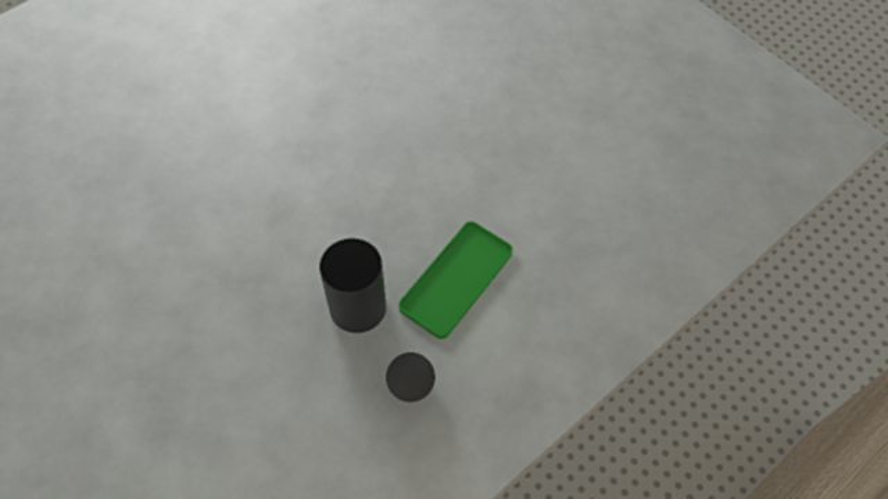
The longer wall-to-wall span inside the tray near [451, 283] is 15.2 centimeters.
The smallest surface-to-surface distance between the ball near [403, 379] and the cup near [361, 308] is 5.8 centimeters.
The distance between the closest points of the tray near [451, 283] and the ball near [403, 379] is 4.2 centimeters.
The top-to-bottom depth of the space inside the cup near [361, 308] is 10.6 centimeters.
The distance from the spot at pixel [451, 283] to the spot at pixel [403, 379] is 16.4 centimeters.
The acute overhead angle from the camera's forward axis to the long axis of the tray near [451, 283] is 35 degrees.
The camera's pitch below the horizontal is 60 degrees.
